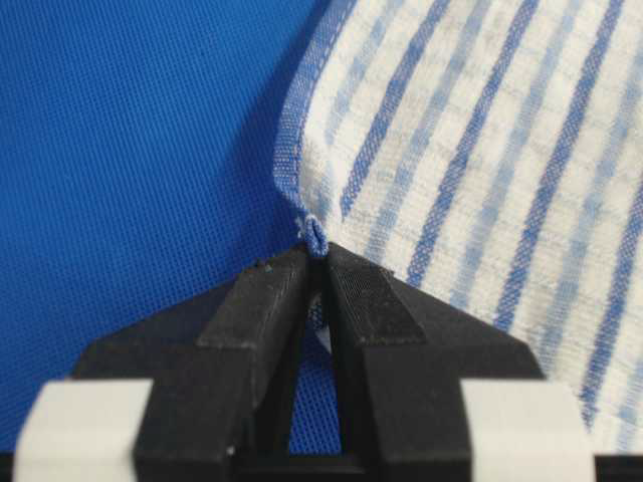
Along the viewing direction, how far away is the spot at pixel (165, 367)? 88 mm
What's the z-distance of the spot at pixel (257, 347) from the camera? 97 mm
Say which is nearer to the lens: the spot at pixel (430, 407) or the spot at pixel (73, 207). The spot at pixel (430, 407)
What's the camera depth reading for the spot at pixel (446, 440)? 74 mm
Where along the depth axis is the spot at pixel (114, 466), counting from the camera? 70 mm
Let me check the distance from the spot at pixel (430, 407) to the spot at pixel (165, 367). 36 mm
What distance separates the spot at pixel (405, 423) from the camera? 77 mm
